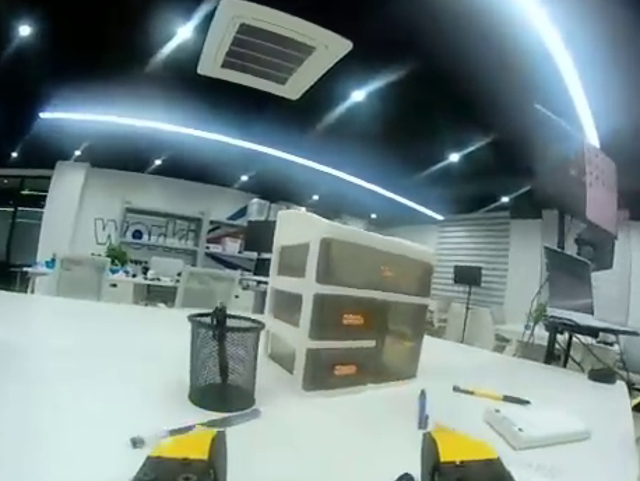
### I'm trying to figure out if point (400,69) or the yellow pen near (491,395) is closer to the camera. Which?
the yellow pen near (491,395)

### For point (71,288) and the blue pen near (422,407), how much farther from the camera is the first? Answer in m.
~1.23 m

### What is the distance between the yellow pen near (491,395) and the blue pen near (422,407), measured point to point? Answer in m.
~0.16 m

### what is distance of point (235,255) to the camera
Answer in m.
~4.91 m

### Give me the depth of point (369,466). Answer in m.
~0.19 m

